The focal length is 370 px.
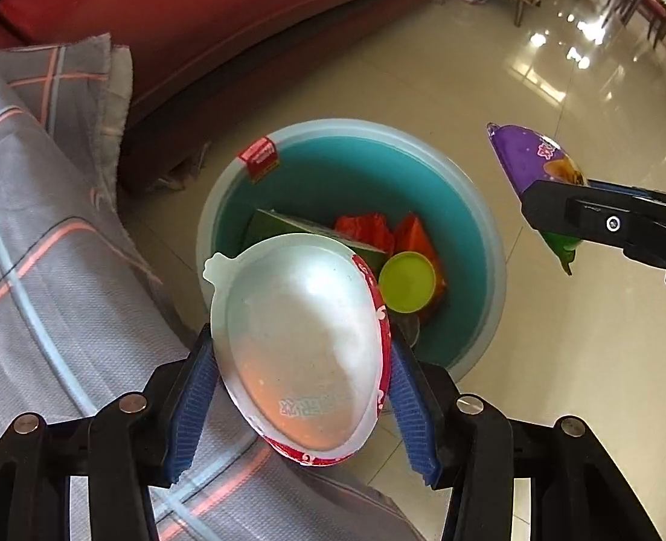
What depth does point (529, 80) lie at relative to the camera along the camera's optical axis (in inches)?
44.53

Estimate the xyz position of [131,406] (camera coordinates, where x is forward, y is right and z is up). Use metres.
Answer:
(0.071, -0.045, -0.032)

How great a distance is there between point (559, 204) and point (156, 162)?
608 mm

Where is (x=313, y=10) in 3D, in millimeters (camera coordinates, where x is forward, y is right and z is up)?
(564, -26, 478)

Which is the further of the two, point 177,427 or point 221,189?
point 221,189

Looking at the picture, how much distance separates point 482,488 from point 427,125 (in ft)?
3.225

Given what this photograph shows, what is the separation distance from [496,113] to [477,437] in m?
1.162

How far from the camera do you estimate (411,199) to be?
1.166 ft

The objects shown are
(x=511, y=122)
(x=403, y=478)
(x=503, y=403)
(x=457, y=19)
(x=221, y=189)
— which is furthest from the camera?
(x=457, y=19)

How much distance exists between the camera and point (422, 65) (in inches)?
40.42

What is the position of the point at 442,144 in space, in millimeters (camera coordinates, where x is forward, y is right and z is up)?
(899, 292, 323)

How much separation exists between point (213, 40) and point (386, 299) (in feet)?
1.390

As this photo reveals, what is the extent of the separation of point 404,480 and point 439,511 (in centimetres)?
10.4

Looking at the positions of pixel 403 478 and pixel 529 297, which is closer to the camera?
pixel 403 478

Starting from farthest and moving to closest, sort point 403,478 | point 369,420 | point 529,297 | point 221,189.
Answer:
point 529,297
point 403,478
point 221,189
point 369,420

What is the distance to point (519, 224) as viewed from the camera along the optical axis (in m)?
0.842

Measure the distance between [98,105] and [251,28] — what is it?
0.271 meters

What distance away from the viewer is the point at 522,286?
775 millimetres

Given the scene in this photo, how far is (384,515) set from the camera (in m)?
0.238

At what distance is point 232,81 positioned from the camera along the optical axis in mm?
564

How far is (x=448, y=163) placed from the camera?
301 mm

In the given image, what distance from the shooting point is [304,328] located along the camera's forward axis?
116mm

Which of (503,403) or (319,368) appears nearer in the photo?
(319,368)
